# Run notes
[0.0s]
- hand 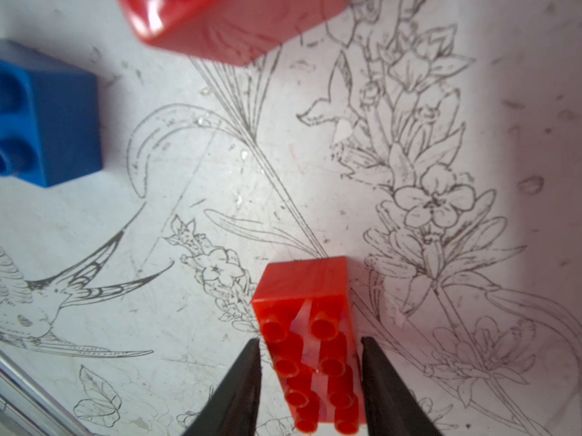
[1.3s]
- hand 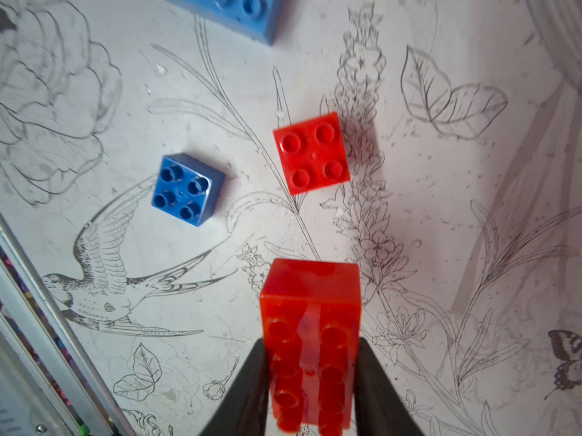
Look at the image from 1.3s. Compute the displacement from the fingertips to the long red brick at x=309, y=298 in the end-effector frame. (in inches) 0.0 inches to the left; 1.3 inches up; 0.2 inches back
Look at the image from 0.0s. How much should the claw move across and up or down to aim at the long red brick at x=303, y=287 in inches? 0.1 inches to the left; 1.3 inches up
